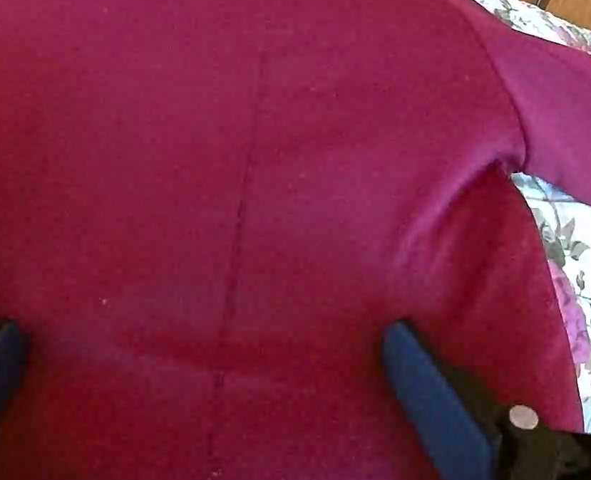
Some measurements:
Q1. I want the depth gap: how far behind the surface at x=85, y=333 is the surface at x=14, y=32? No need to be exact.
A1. 51 millimetres.

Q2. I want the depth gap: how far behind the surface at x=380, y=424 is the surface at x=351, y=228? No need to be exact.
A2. 27 millimetres.

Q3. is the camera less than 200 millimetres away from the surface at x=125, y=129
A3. Yes.

